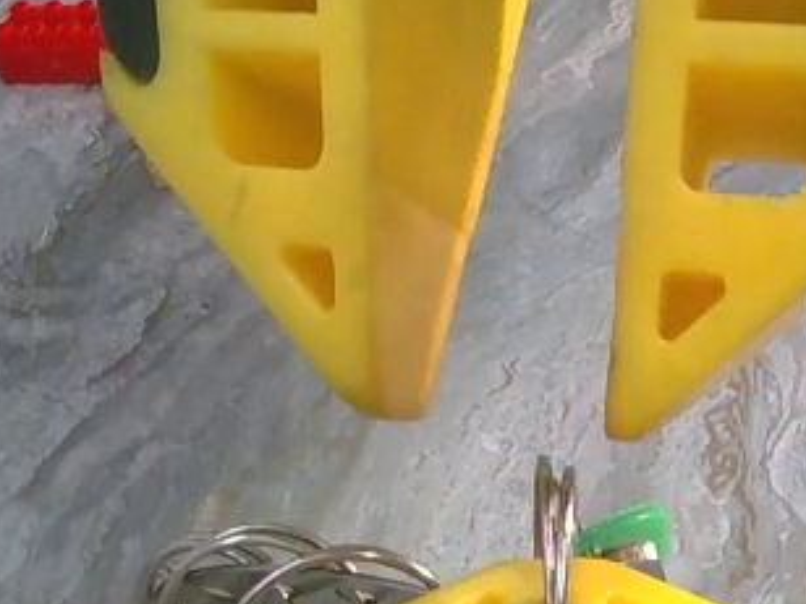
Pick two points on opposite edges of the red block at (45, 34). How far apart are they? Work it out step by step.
Real span ≈ 3.5 cm
Opposite edges: (45, 3), (45, 84)
Apparent span = 84 - 3 = 81 px
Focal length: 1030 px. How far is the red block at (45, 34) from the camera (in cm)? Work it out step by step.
Depth = focal length × real span / apparent span = 1030 × 3.5 / 81 = 44.5 cm
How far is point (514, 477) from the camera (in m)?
0.284
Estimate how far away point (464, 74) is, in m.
0.109
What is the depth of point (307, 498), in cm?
28.8
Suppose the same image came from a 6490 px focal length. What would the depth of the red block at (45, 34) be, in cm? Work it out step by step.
Depth = focal length × real span / apparent span = 6490 × 3.5 / 81 = 280.4 cm
